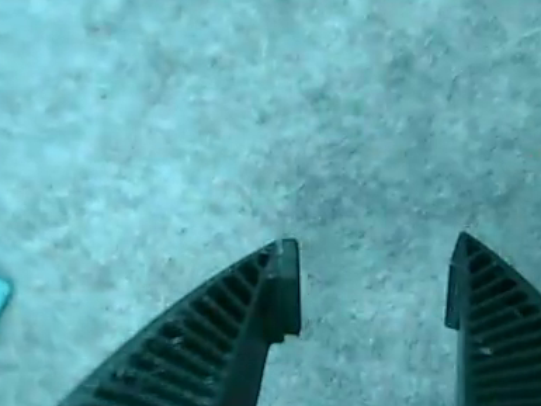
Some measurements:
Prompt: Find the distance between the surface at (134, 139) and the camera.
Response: 12.8 centimeters

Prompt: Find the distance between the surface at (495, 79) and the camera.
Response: 12.1 centimeters

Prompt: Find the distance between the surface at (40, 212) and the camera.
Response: 13.5 centimeters

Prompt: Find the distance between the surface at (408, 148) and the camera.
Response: 12.6 centimeters

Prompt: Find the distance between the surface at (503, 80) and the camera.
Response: 12.1 centimeters

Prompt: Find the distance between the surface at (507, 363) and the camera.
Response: 9.1 centimeters

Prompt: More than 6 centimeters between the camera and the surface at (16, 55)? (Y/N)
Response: Y

